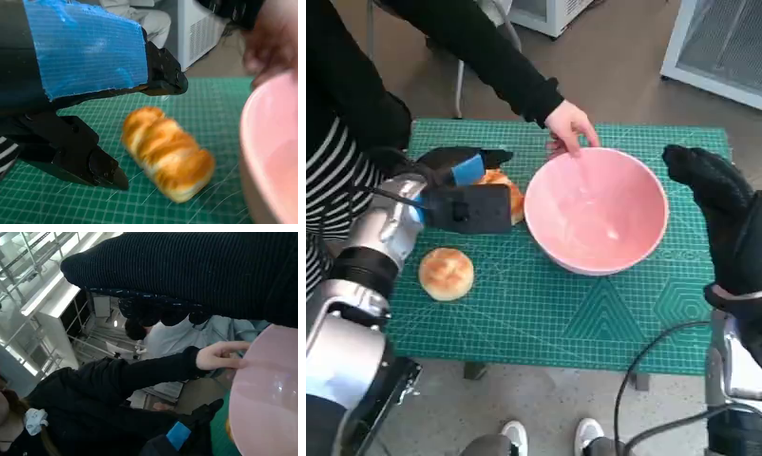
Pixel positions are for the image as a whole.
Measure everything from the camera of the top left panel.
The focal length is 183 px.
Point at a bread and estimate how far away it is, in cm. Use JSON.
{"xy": [167, 152], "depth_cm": 16.0}
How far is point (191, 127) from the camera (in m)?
0.251
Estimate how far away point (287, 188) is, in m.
0.169
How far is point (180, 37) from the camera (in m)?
1.416
